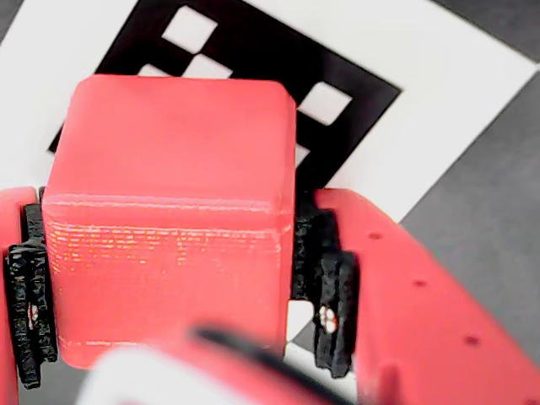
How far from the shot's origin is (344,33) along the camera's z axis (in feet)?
0.176

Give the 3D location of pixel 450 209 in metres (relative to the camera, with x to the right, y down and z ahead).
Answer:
(0.019, 0.001, 0.063)

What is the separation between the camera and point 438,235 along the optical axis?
0.065m

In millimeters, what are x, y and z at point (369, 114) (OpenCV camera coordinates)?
(8, -9, 57)

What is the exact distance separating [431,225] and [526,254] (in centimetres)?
1.3

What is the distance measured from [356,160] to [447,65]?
14 millimetres

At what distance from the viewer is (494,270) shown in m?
0.067

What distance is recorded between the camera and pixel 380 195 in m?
0.062

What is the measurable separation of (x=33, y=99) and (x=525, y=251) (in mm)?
60

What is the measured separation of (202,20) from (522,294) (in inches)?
2.00

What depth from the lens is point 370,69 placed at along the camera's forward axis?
5.5 centimetres

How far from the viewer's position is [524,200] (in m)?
0.062

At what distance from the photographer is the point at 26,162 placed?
62 mm

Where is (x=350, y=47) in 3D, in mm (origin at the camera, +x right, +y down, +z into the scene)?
(6, -15, 54)

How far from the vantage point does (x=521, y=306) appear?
0.070m

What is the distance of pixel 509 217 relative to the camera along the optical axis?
0.209ft
